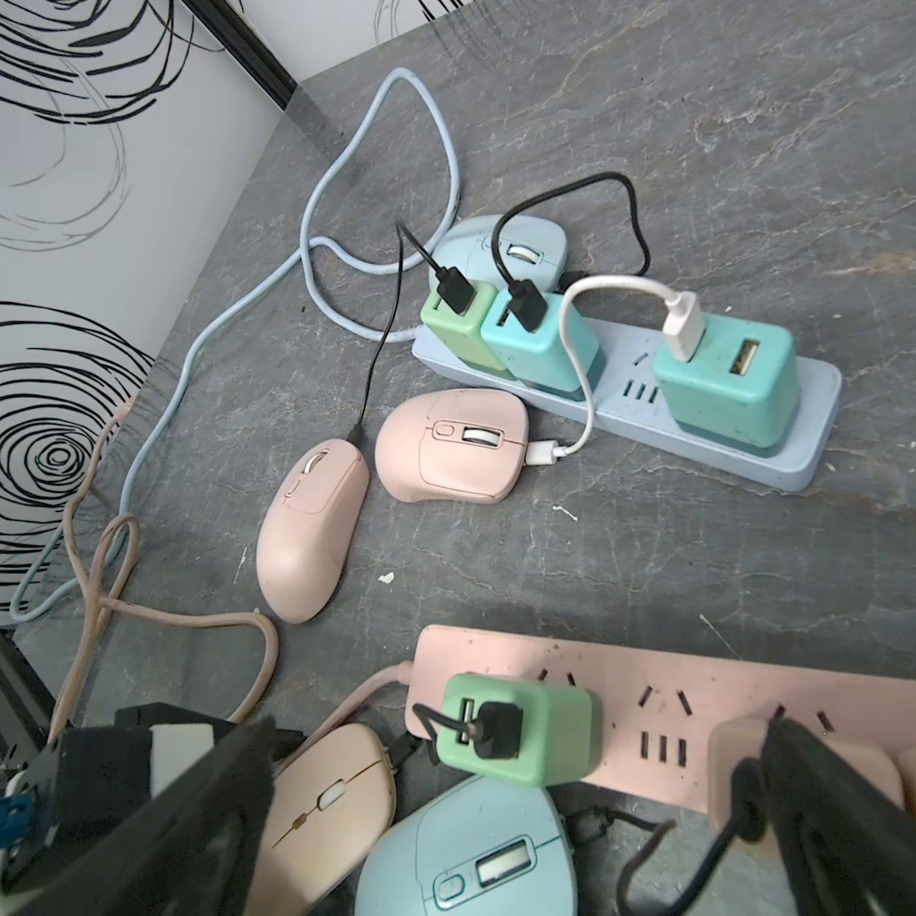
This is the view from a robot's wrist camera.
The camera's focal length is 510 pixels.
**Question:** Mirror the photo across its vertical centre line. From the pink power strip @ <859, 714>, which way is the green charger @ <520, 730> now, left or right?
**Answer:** right

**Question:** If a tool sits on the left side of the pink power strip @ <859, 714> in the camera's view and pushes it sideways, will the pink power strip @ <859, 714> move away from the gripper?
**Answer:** yes

